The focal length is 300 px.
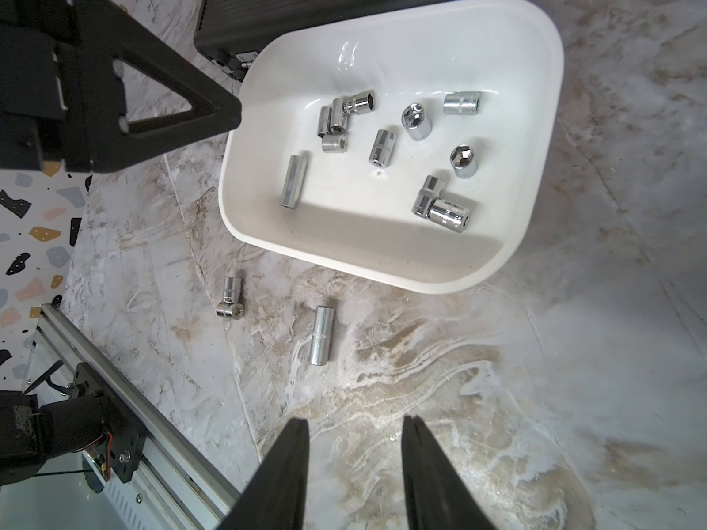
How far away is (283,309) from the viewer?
305 mm

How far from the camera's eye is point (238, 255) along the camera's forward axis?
34.3cm

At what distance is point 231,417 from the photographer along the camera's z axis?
32.3 centimetres

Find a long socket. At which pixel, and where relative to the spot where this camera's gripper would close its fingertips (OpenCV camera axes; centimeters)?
(321, 334), offset (-3.0, 0.7, 16.8)

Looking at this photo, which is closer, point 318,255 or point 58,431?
point 318,255

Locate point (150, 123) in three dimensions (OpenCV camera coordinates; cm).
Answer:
(-9.7, -6.3, 14.3)

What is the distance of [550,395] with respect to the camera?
7.57 inches

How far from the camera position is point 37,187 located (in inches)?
21.31

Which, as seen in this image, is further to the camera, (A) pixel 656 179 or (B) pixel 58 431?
(B) pixel 58 431

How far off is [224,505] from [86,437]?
23.3cm

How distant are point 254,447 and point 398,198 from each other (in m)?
0.269

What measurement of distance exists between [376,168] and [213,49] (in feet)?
0.702

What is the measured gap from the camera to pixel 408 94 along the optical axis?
0.849ft

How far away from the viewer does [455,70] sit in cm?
22.5

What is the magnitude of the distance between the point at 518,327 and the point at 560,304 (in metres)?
0.029

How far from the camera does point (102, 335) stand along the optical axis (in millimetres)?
473

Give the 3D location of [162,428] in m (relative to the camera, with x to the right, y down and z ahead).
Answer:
(-0.243, 0.194, 0.381)

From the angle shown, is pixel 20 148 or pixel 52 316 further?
pixel 52 316
